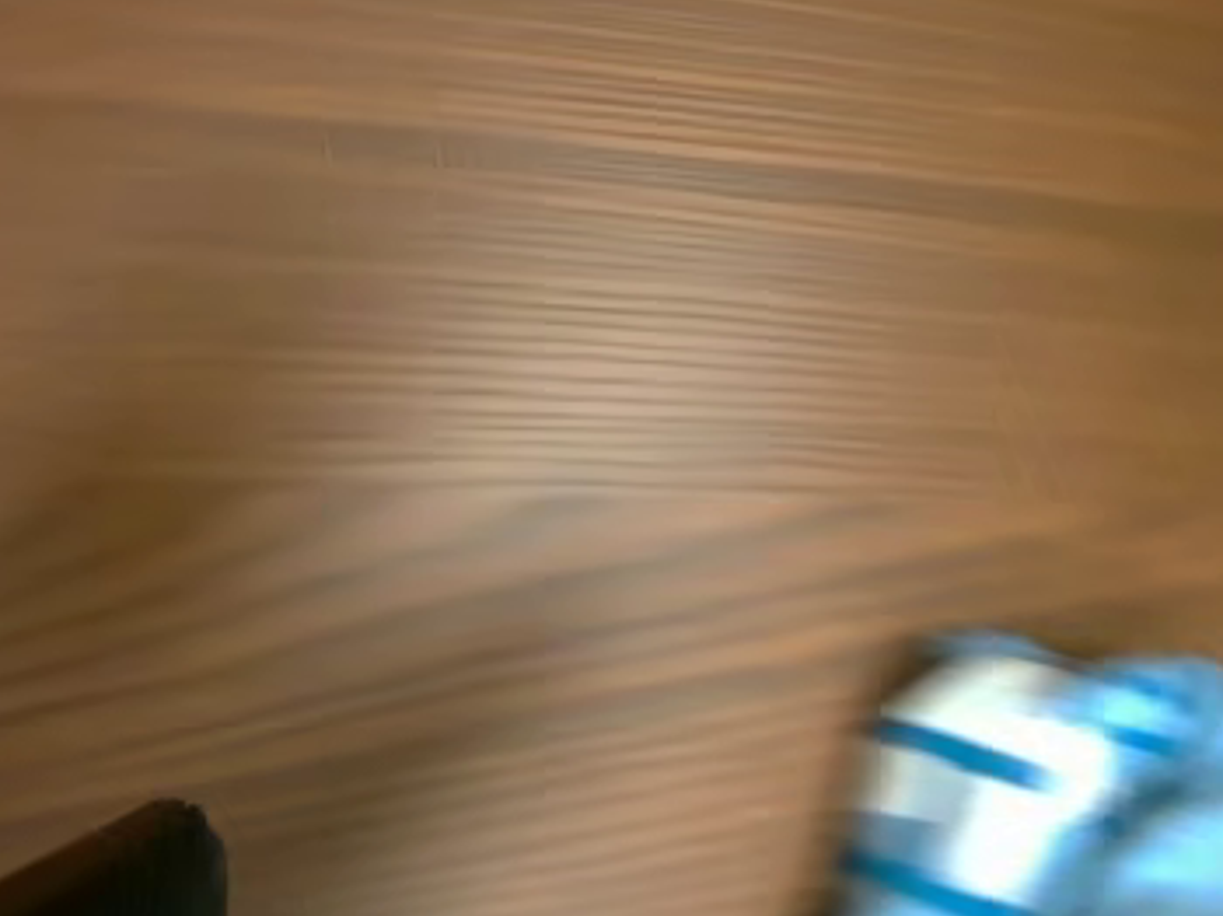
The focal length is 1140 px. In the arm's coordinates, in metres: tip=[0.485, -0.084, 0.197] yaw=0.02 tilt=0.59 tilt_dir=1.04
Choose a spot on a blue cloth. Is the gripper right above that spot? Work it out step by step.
Blue cloth: pixel (1098, 809)
Where the gripper would land: (500, 623)
Offset right in the image: about 0.147 m
Offset up in the image: about -0.046 m
Image right, in the arm's axes = (cos(yaw), sin(yaw)) = (cos(0.02), sin(0.02)) = (1.000, 0.020)
Image up, in the arm's axes = (-sin(yaw), cos(yaw)) = (-0.020, 1.000)
Move = offset right * image right + offset up * image up = 0.147 * (1.000, 0.020) + (-0.046) * (-0.020, 1.000) = (0.148, -0.043) m
Goal = tip + move = (0.485, -0.084) + (0.148, -0.043) = (0.633, -0.127) m
Length of the move = sqrt(0.148^2 + (-0.043)^2) = 0.154 m
Lined up (within 0.02 m)? 0.154 >= 0.02, so no
